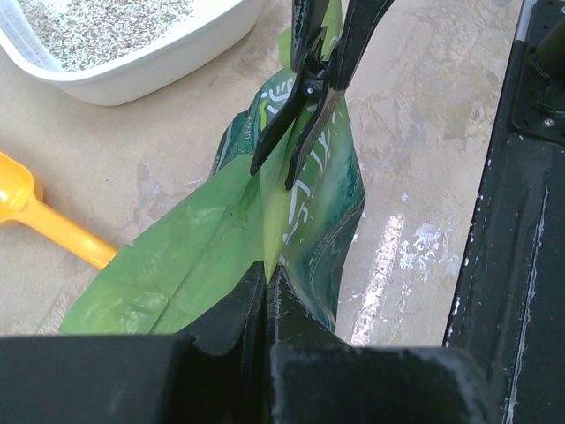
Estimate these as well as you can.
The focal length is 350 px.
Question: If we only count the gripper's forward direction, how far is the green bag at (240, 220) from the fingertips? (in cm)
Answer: Approx. 3.8 cm.

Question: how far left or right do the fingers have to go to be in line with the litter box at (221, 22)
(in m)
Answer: Left by 0.054 m.

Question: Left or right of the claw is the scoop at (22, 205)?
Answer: Left.

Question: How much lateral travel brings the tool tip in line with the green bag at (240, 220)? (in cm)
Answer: Left by 1.6 cm.

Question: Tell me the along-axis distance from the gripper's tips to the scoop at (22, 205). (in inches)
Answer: Approx. 4.9 in.

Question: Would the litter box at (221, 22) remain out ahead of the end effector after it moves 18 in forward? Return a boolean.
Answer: False

